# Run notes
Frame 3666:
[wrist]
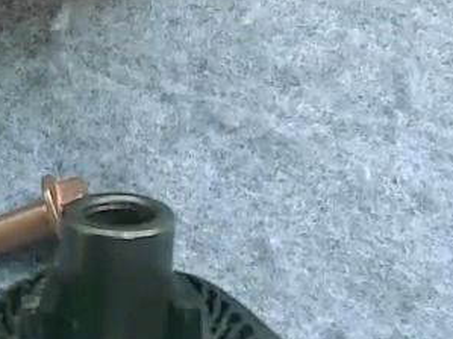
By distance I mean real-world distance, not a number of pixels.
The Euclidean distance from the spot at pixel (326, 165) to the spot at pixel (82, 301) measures 9.6 cm.
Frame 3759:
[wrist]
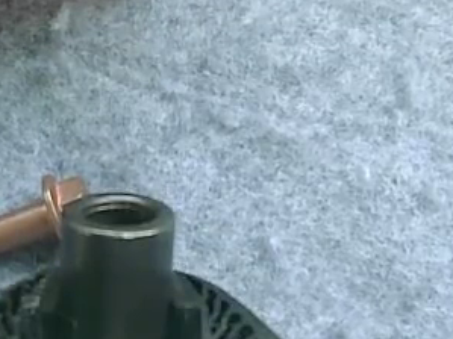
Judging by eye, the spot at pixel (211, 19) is 19.8 cm from the camera.
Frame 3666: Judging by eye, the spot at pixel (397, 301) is 18.2 cm from the camera.
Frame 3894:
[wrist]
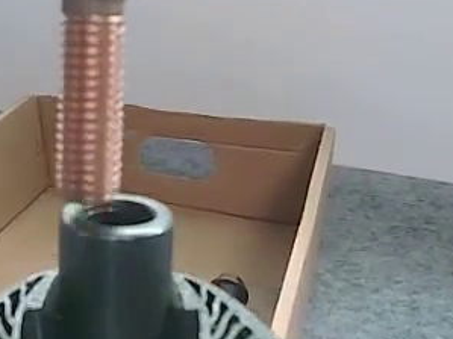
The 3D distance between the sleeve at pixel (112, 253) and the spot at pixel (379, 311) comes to 26.5 cm.
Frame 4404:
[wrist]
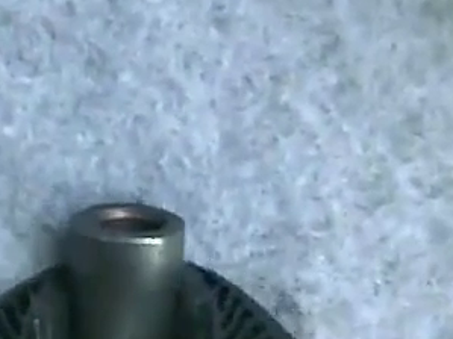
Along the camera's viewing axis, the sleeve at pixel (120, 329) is 10.6 cm out.
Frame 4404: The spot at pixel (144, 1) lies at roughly 10.7 cm from the camera.
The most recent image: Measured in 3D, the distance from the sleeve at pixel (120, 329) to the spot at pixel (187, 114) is 3.6 cm.
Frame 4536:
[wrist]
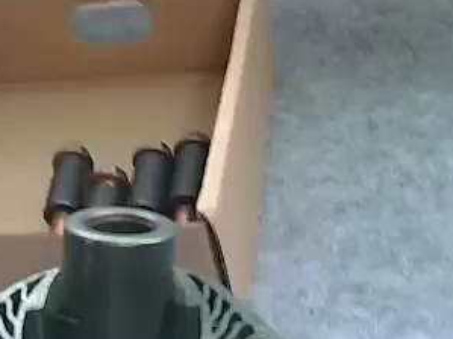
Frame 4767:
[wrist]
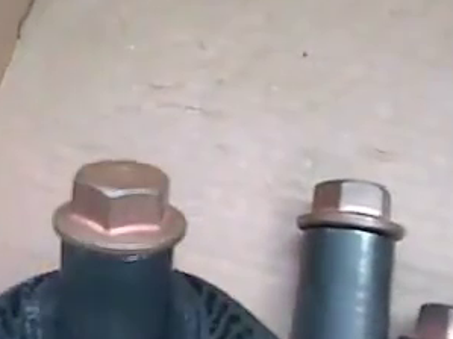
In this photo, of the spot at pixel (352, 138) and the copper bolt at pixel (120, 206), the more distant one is the spot at pixel (352, 138).
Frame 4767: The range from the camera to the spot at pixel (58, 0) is 17.9 cm.
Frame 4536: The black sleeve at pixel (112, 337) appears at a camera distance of 11.1 cm.
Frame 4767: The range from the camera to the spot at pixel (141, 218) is 10.6 cm.
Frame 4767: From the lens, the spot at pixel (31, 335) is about 10.8 cm away.
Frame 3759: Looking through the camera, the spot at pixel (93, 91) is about 19.1 cm away.
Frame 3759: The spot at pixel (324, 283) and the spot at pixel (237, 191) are 3.3 cm apart.
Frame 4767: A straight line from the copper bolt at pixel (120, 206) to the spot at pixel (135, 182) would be 0.5 cm long.
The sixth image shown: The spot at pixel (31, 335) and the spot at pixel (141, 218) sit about 2.6 cm from each other.
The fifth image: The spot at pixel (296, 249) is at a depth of 28.7 cm.
